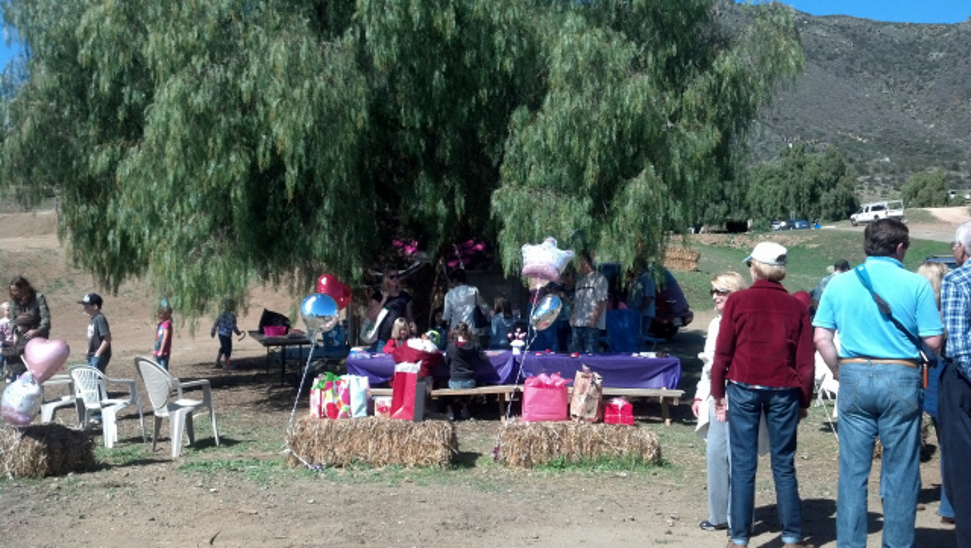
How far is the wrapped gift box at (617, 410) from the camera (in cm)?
901.6
